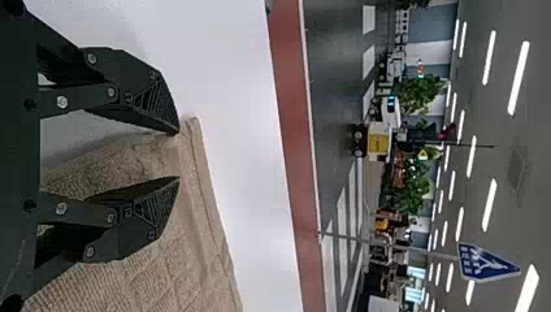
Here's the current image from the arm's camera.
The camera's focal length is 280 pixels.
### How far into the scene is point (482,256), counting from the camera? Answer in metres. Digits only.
2.8

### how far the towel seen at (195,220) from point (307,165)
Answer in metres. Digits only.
2.9

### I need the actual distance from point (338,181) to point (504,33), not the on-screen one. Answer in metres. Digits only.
5.1

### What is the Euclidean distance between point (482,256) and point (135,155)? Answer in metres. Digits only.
3.5

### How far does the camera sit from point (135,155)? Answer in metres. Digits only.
0.2

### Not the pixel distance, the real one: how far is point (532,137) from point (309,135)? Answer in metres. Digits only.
3.7

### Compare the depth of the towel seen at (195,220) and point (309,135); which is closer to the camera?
towel seen at (195,220)

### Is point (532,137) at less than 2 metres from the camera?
no

